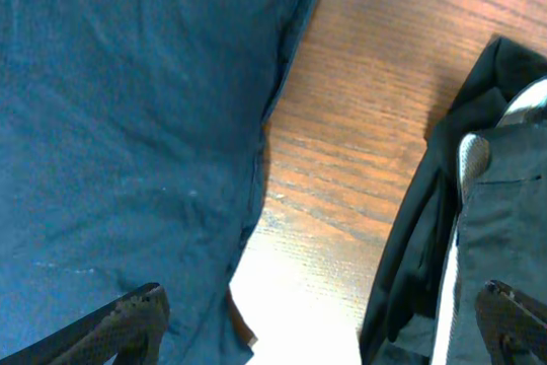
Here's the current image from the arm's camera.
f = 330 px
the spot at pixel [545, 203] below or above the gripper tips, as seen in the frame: above
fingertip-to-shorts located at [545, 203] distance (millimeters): 233
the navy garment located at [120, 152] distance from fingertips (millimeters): 139
